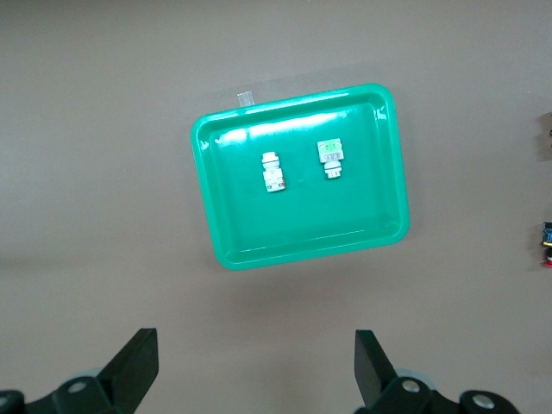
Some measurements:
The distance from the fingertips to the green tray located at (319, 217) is 43.1 centimeters.
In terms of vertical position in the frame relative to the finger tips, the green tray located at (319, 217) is further up.
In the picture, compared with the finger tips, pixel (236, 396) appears lower.
